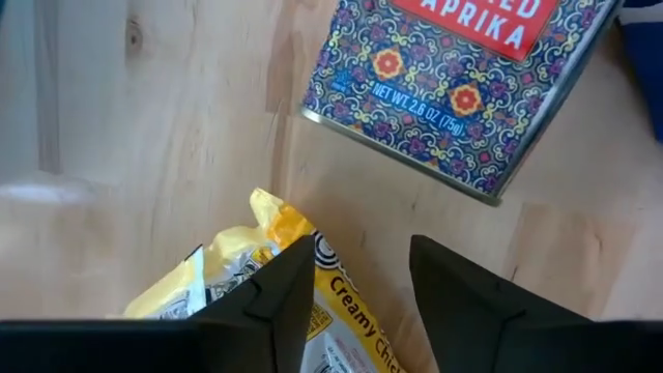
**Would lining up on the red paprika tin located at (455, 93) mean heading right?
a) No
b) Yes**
b

